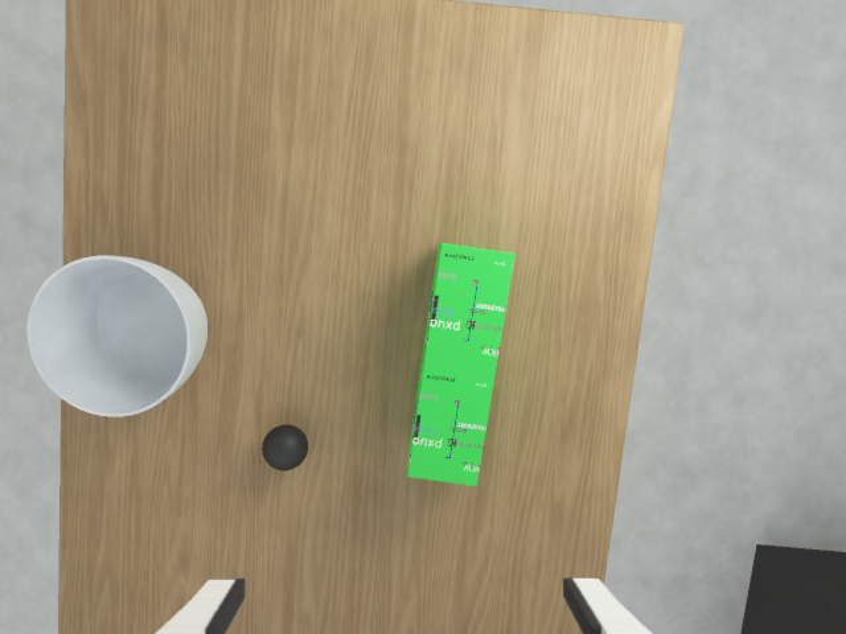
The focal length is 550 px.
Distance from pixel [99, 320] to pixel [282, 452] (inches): 8.0
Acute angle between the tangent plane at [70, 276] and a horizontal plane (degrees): 85
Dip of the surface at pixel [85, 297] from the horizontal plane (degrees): 74
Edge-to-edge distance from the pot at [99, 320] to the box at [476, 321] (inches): 7.1
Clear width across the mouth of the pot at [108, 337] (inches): 4.8
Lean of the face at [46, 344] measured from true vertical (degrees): 4
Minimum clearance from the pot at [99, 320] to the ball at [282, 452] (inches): 3.2
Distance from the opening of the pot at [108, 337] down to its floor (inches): 2.6
